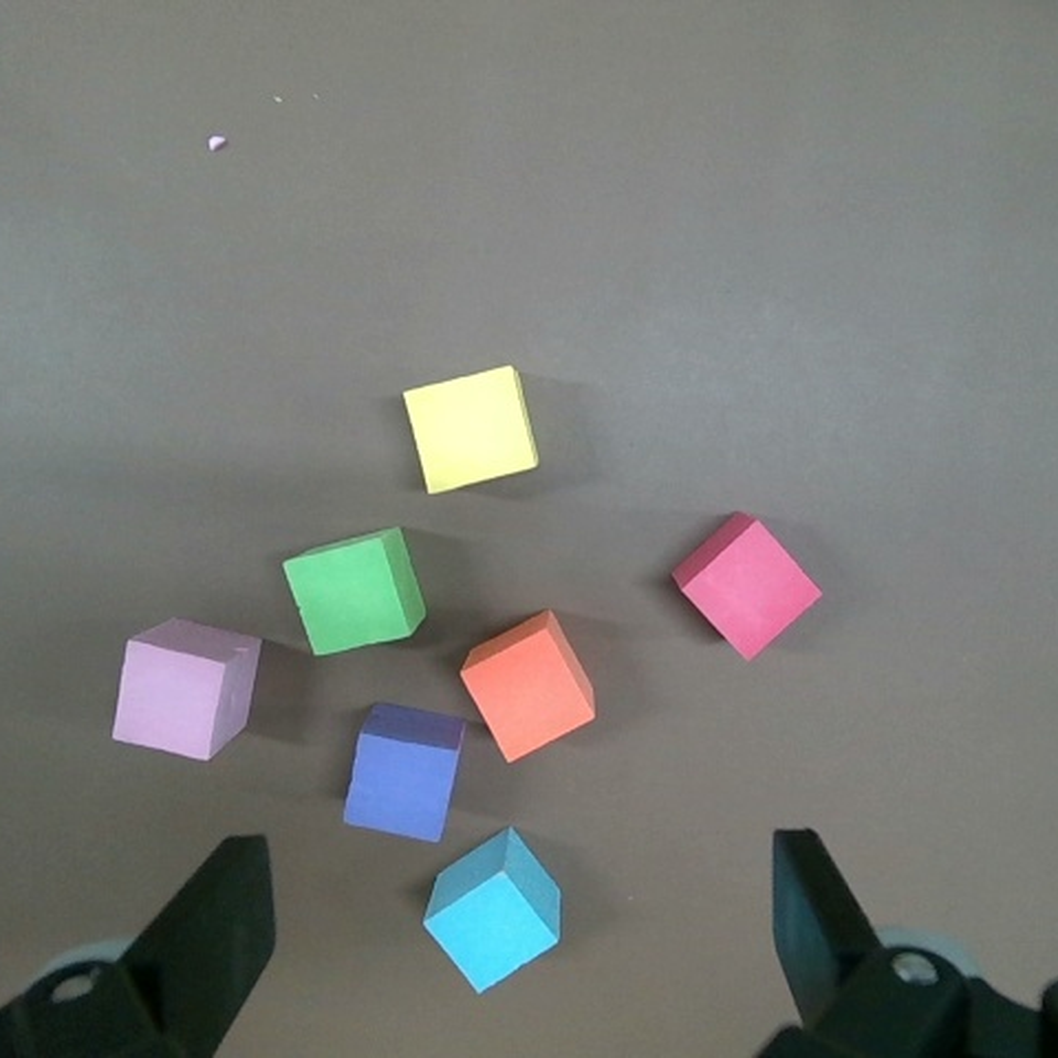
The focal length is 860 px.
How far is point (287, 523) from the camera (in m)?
0.548
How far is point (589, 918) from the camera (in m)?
0.578
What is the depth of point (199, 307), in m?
0.532
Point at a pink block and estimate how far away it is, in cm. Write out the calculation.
Location: (190, 673)
Edges: (123, 676), (250, 701)
Span in pixels = sqrt((250 - 123)**2 + (701 - 676)**2) = 129 px
Physical span ~ 7.8 cm
Depth = focal length * physical span / span in pixels = 860 * 7.8 / 129 = 52.0 cm
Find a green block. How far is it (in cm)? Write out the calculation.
Location: (358, 594)
Edges: (340, 543), (371, 642)
Span in pixels = sqrt((371 - 340)**2 + (642 - 543)**2) = 104 px
Physical span ~ 6.0 cm
Depth = focal length * physical span / span in pixels = 860 * 6.0 / 104 = 49.6 cm
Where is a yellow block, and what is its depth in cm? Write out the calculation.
Location: (470, 419)
Edges: (418, 442), (524, 416)
Span in pixels = sqrt((524 - 418)**2 + (442 - 416)**2) = 109 px
Physical span ~ 6.3 cm
Depth = focal length * physical span / span in pixels = 860 * 6.3 / 109 = 49.7 cm
